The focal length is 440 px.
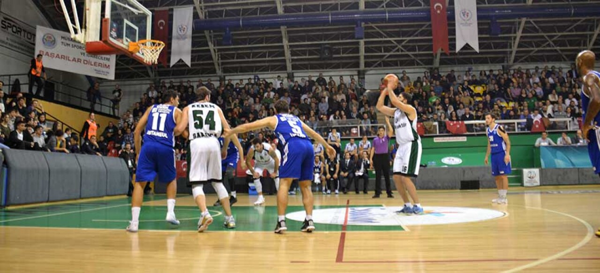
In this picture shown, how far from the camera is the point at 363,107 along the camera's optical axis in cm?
2502

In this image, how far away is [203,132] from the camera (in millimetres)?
5996

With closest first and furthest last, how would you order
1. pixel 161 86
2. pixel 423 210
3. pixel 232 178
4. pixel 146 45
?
pixel 423 210 → pixel 232 178 → pixel 146 45 → pixel 161 86

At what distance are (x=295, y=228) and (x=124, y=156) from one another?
12.3 m

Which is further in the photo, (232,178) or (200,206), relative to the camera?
(232,178)

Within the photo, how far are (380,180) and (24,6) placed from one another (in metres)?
22.0

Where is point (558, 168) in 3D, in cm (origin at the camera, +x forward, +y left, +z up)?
(1853, -1097, -135)

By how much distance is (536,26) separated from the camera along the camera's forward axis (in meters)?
25.4

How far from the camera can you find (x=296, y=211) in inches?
343

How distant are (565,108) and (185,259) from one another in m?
23.5

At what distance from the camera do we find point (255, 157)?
12.8 m

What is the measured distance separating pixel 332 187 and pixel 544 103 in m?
13.5

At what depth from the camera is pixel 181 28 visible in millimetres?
21797

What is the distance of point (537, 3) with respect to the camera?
23.5 m

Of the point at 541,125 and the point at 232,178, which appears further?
the point at 541,125

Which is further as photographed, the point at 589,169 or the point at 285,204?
the point at 589,169

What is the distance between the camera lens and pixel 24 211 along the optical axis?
29.9 ft

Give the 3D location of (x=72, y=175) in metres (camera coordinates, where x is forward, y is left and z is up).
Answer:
(12.33, 6.44, -1.11)

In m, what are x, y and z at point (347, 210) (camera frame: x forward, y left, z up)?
(8.48, -0.92, -1.45)

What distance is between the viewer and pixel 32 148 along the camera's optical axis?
11.6 metres

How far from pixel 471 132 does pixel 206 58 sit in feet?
58.7

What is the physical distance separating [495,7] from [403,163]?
18.9 metres

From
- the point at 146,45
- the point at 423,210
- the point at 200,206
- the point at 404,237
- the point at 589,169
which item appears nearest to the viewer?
the point at 404,237
